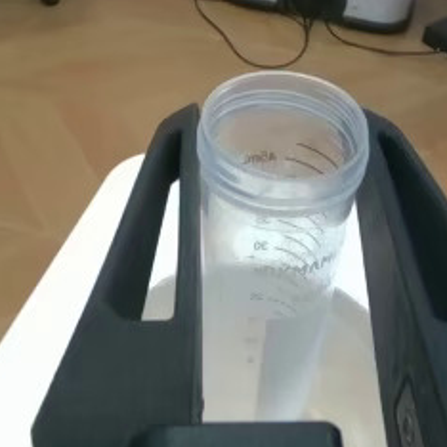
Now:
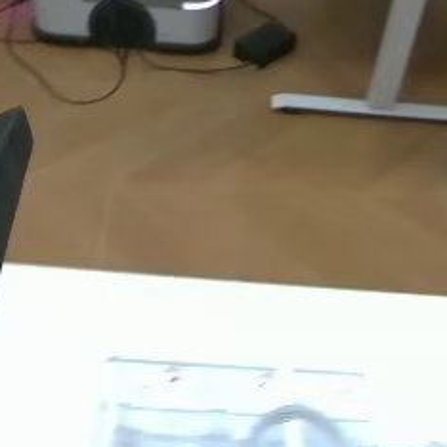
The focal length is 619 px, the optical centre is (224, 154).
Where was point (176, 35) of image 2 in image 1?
[366, 11]
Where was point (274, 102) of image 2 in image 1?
out of view
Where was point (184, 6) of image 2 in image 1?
out of view
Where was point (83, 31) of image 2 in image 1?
out of view
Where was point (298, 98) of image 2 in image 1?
out of view
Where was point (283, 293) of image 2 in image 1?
out of view
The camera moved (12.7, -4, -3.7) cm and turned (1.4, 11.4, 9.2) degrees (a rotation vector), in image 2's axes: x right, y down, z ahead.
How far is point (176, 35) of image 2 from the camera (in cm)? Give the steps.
Match in image 1: (366, 11)
Lens distortion: small
With the camera's turn undone = (366, 11) rotated by (-1.4, -11.4, -9.2) degrees = (218, 19)
Shift in x = 218 - 176 = 42 px
Pixels from centre = 218 - 224 = -6 px
Depth = (focal length * move right - pixels from centre * move ahead) / shift = (619 * 12.7 - (-6) * (-3.7)) / 42 = (7861.3 - 22.2) / 42 = 7839.1 / 42 = 186.6 cm
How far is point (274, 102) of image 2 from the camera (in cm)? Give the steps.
Match in image 1: out of view, so can't triangulate
Estimated depth: about 170.8 cm
